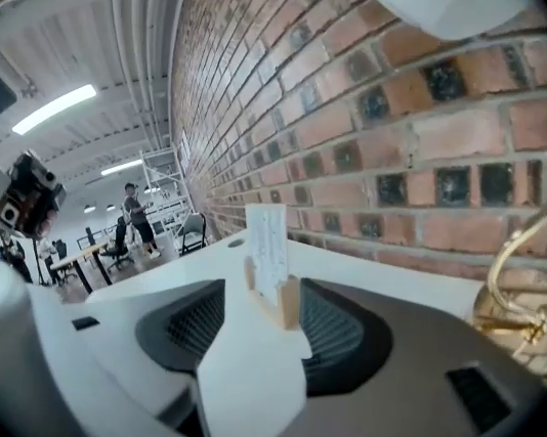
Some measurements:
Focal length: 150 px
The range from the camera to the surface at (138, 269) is 227.7 cm.
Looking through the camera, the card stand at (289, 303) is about 16.5 cm away.
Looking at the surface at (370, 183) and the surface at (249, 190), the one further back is the surface at (249, 190).
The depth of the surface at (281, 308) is 16.5 cm.
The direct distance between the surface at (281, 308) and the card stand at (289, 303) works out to 1.1 cm.
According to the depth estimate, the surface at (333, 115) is 20.3 cm from the camera.
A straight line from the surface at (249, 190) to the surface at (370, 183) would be 40.9 cm long.
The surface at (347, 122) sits 19.2 cm from the camera.
